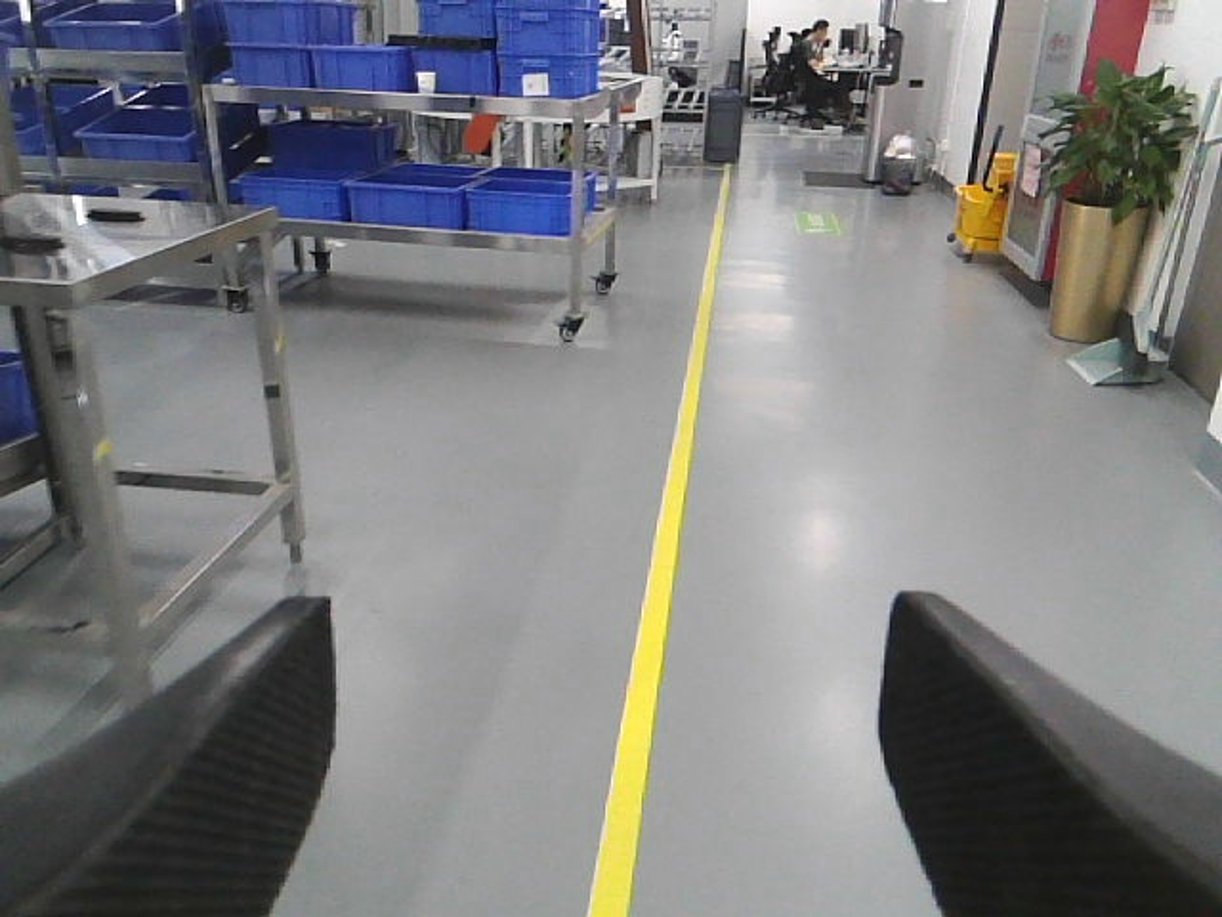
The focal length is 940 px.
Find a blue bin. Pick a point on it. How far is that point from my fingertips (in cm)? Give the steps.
Where the fingertips would meet: pixel (612, 664), depth: about 12.0 cm
Blue bin: pixel (375, 67), depth: about 350.1 cm
Forward = object depth - fingertip depth = 350.1 - 12.0 = 338.1 cm
Right of the fingertips: about -87.0 cm
Down from the fingertips: about -136.0 cm
Straight-line distance = sqrt(forward^2 + right^2 + down^2) = sqrt(338.1^2 + (-87.0)^2 + (-136.0)^2) = 374.7 cm
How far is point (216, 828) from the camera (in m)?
0.078
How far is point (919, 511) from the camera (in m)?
2.458
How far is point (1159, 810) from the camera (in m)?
0.073
